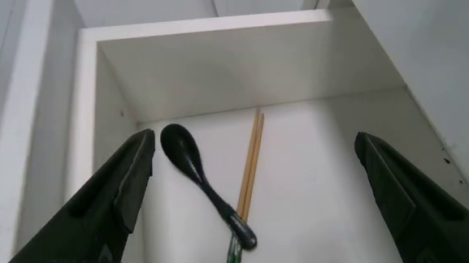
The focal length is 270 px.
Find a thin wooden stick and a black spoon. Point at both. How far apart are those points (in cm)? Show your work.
Thin wooden stick: at (260, 128), depth ≈ 36.4 cm
Black spoon: at (177, 141), depth ≈ 32.8 cm
Gap across the image ≈ 10.7 cm
Depth gap = 36.4 - 32.8 = 3.6 cm
Total distance = √(gap across the image² + depth gap²) = √(10.7² + 3.6²) = 11.3 cm
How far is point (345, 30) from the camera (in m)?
0.294
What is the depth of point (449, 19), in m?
0.150
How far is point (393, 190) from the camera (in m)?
0.095
